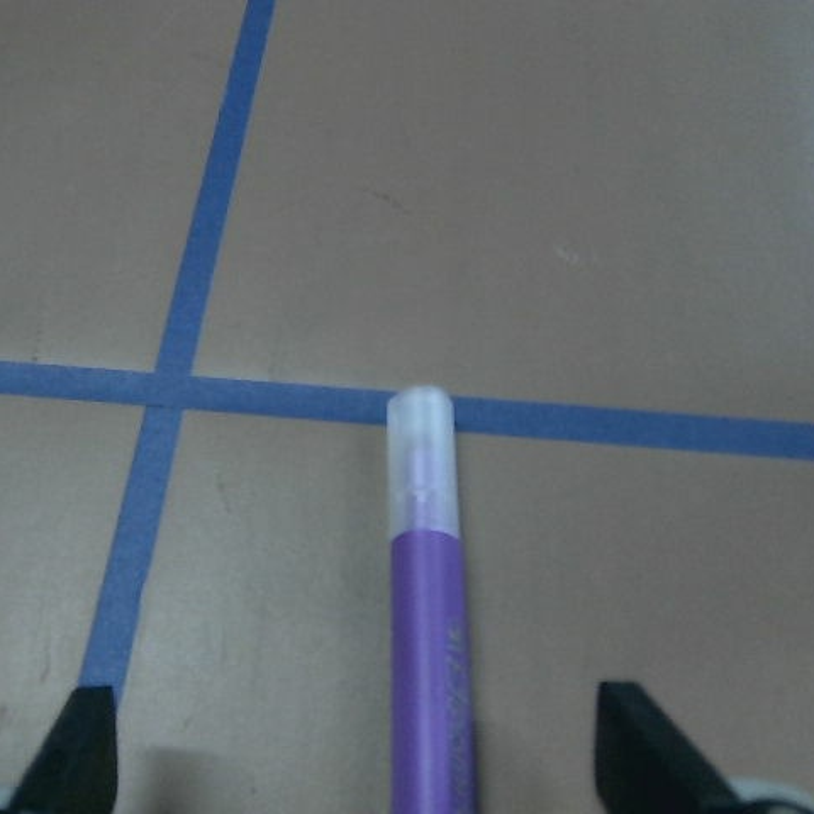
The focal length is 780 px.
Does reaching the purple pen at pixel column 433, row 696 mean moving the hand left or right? right
